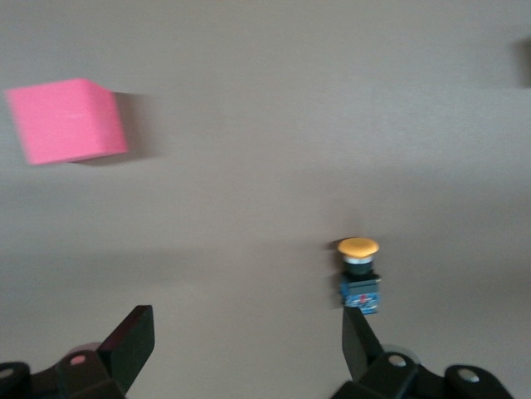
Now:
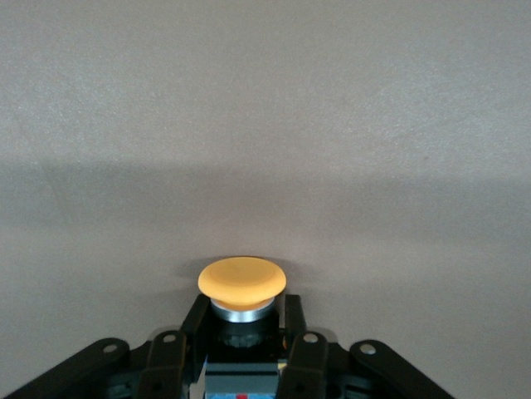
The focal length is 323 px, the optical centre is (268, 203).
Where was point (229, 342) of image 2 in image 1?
[353, 273]
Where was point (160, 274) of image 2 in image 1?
[308, 249]
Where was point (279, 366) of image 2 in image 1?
[376, 281]
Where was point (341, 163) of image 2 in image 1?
[386, 192]
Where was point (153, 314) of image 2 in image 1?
[305, 267]
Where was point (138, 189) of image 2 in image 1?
[299, 211]
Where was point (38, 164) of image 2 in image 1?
[254, 203]
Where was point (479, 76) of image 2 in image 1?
[442, 151]
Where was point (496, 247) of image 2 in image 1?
[453, 223]
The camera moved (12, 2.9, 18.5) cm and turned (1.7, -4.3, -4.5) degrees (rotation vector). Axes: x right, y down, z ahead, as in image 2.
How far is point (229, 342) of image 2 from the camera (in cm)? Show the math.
Match in image 1: (353, 273)
Lens distortion: small
Corrected for the turn = (353, 273) rotated by (-1.7, 4.3, 4.5) degrees = (374, 292)
Disparity in x = 374 - 229 = 145 px
Pixels from centre = 374 - 268 = 106 px
Depth = (focal length · move right - pixels from centre · move ahead) / disparity = (323 · 12 - 106 · 18.5) / 145 = (3876 - 1961) / 145 = 1915 / 145 = 13.2 cm
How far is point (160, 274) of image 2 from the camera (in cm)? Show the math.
Match in image 1: (308, 249)
Lens distortion: small
Corrected for the turn = (308, 249) rotated by (-1.7, 4.3, 4.5) degrees = (329, 263)
Disparity in x = 329 - 160 = 169 px
Pixels from centre = 329 - 268 = 61 px
Depth = (focal length · move right - pixels from centre · move ahead) / disparity = (323 · 12 - 61 · 18.5) / 169 = (3876 - 1128.5) / 169 = 2747.5 / 169 = 16.3 cm
